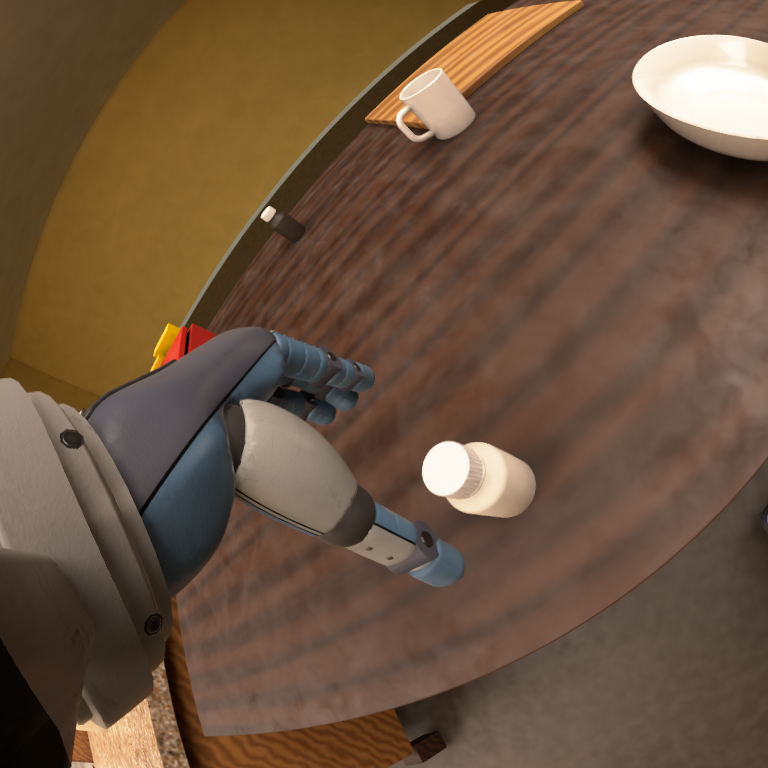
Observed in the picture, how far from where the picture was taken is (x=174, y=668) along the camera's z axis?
0.598m

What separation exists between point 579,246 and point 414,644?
1.187 ft

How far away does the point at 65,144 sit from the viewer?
106.95 inches

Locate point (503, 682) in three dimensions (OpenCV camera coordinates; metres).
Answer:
(0.382, 0.954, 0.851)

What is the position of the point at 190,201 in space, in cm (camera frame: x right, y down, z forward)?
(-300.4, -283.3, 463.8)

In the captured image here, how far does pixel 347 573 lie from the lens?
316 millimetres

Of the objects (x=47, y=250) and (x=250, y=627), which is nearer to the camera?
(x=250, y=627)

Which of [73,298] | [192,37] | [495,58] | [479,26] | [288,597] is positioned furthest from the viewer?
[73,298]

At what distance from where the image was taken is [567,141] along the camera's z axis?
31.5 centimetres

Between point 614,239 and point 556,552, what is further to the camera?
point 614,239

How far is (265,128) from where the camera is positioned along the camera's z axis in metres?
4.360

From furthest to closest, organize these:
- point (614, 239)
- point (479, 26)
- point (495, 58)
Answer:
point (479, 26) → point (495, 58) → point (614, 239)

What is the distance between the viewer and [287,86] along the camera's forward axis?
4.023 meters

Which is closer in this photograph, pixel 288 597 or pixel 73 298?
pixel 288 597

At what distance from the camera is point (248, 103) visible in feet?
13.110

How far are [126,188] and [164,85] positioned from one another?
167.3cm

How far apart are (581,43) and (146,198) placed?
237.83 inches

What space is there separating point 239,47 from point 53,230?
157.89 inches

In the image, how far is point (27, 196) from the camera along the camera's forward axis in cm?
251.3

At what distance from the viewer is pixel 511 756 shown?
68.8 centimetres

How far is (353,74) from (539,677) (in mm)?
6672

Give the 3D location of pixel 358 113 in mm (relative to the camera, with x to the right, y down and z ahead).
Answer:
(-336, -3567, 3900)

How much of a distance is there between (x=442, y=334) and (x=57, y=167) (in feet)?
19.532
